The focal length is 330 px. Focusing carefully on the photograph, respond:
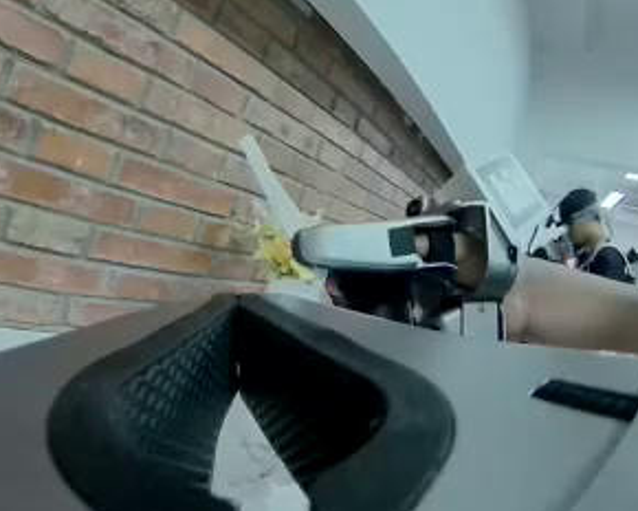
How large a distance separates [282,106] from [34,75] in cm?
43.8

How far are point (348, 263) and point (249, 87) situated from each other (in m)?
0.424

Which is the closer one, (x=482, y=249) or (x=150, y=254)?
(x=482, y=249)

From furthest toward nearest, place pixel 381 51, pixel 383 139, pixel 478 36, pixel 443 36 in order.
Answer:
pixel 478 36 > pixel 383 139 > pixel 443 36 > pixel 381 51

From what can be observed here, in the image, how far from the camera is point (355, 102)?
2.533ft

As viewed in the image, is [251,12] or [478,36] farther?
[478,36]

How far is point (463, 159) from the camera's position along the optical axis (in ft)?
3.965

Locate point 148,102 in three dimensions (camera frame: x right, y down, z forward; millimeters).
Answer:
(-232, -202, 382)

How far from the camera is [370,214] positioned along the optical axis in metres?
1.034

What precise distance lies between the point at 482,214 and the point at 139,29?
0.443m

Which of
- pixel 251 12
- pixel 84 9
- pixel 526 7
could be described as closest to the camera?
pixel 84 9

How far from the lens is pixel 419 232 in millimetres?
234

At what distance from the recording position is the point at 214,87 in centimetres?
45.5

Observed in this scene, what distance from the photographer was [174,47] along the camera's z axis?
37.4 centimetres

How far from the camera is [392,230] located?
0.742 feet

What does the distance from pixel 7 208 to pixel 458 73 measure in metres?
1.161

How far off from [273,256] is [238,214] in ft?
0.449

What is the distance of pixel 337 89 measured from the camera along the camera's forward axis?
69.8cm

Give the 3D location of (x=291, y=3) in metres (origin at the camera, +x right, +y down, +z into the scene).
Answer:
(-0.029, -0.458, 0.499)

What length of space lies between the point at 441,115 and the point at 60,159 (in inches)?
36.27

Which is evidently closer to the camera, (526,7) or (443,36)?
(443,36)

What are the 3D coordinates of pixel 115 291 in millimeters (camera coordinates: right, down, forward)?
(-306, 74, 472)

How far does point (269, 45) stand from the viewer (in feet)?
1.654
